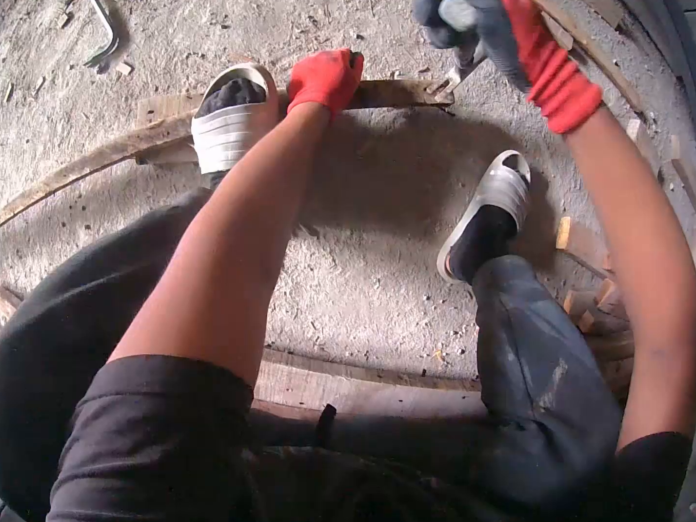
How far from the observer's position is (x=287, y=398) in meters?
0.54

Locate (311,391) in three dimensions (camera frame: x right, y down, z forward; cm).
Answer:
(-6.9, 25.1, 53.5)

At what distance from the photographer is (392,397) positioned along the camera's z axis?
0.55 meters

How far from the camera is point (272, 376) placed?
52.0cm

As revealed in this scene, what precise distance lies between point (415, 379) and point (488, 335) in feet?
1.00

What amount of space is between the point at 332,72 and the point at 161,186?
370mm

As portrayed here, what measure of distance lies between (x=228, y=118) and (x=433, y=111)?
359mm

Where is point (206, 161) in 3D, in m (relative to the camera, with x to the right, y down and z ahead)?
(-0.205, -0.144, 0.383)

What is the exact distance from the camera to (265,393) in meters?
0.53

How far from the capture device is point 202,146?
36.8 centimetres

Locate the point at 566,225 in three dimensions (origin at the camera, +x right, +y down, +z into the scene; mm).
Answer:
(509, -85, 560)

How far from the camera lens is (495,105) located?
490 millimetres

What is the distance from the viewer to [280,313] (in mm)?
565

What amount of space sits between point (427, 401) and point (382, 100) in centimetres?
57.0

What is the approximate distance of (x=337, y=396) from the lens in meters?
0.54

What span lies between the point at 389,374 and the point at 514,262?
0.34 m

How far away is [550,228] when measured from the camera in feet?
1.90

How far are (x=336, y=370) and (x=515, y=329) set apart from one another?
360mm
